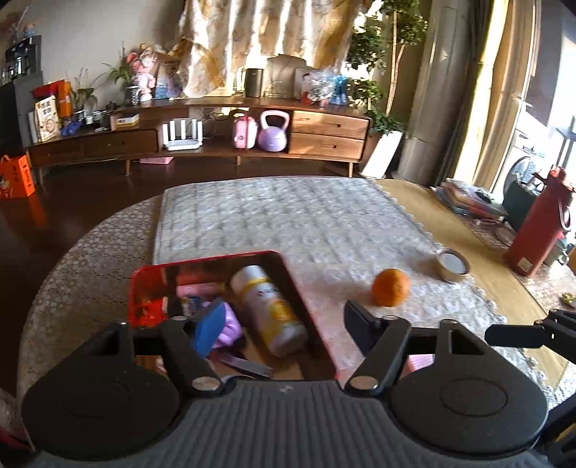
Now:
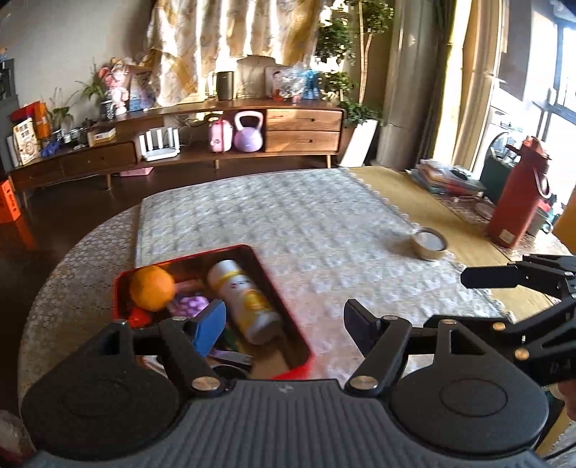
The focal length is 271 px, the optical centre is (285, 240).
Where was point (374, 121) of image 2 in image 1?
[400, 133]
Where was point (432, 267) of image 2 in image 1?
[452, 290]
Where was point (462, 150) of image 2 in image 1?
[483, 170]
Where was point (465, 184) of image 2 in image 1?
[488, 207]
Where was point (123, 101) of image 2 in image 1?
[149, 88]
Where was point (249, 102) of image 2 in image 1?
[276, 101]
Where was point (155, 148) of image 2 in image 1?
[177, 138]
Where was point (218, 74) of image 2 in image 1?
[247, 70]
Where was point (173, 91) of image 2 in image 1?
[201, 83]
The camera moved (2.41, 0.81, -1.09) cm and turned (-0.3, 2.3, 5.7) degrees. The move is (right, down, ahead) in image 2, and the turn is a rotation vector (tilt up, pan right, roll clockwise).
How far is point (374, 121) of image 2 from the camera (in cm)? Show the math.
Same point in image 1: (400, 133)
Lens distortion: too large to triangulate
Depth by eye ≈ 171.5 cm
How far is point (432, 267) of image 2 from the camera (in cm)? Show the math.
Same point in image 1: (452, 290)
Lens distortion: too large to triangulate
Depth by eye ≈ 41.3 cm
